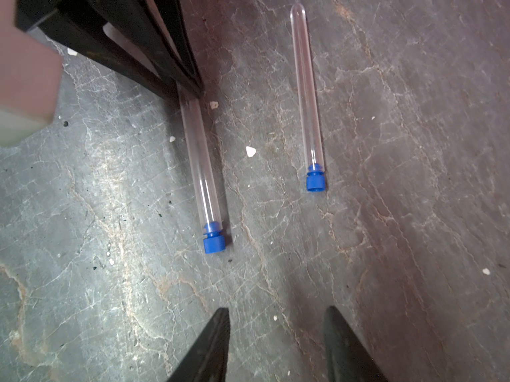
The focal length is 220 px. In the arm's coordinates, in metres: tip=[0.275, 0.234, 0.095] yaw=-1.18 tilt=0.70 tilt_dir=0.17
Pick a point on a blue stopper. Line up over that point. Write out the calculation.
Blue stopper: at (315, 181)
Spot straight below the gripper: (256, 289)
Error right in the image ≈ 0.044 m
Error up in the image ≈ 0.079 m
Image right, in the arm's axes = (cos(yaw), sin(yaw)) = (cos(-1.18), sin(-1.18)) = (0.381, -0.925)
Image up, in the arm's axes = (-sin(yaw), cos(yaw)) = (0.925, 0.381)
Move = error right × image right + error up × image up = 0.044 × (0.381, -0.925) + 0.079 × (0.925, 0.381) = (0.090, -0.011) m
Target = tip + move = (0.275, 0.234) + (0.090, -0.011) = (0.365, 0.223) m
Distance to move = √(0.090² + (-0.011)²) = 0.091 m
Lined up before moving (within 0.02 m)? 0.091 ≥ 0.02, so no
